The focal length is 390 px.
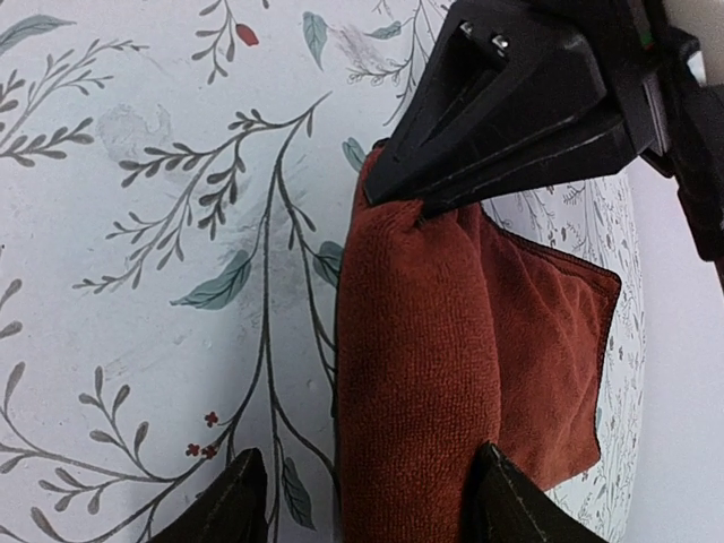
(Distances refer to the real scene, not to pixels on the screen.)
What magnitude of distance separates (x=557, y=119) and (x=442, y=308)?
0.058 m

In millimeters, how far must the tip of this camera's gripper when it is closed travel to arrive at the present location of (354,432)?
11

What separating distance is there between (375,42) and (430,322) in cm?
13.8

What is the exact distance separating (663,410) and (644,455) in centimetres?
6.7

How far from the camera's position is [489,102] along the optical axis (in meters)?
0.086

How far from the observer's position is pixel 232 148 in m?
0.112

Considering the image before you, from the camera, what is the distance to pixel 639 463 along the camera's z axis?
38.3 cm

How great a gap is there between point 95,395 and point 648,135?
16.6 centimetres

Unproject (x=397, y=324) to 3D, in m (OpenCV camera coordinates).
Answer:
(0.009, 0.015, 0.101)

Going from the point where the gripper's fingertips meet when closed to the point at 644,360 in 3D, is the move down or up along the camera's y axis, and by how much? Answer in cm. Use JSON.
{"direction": "down", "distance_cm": 7.0}

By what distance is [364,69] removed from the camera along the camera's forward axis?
15.5 cm

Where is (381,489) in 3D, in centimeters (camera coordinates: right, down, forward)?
(0.5, 5.8, 9.0)

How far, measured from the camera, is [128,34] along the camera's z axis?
92mm

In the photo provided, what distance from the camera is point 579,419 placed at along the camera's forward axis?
0.707 ft

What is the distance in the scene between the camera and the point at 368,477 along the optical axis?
94 mm

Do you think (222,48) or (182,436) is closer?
(182,436)

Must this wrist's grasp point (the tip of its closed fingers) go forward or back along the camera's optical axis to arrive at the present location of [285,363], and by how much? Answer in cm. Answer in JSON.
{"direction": "forward", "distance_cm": 2.0}

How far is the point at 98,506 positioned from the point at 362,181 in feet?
0.440

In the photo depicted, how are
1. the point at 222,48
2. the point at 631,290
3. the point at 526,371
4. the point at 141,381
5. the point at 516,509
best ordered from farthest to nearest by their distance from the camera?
the point at 631,290, the point at 526,371, the point at 222,48, the point at 141,381, the point at 516,509

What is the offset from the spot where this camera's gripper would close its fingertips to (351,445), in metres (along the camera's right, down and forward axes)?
(-0.005, -0.002, 0.008)

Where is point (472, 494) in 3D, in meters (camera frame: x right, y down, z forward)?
(0.028, 0.059, 0.086)

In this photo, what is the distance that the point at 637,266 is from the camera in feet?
1.408

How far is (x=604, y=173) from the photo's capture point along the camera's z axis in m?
0.096

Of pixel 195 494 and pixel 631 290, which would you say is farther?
pixel 631 290

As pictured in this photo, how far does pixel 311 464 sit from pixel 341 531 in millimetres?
30

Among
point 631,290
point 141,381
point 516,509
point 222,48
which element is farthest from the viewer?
point 631,290

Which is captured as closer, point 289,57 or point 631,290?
point 289,57
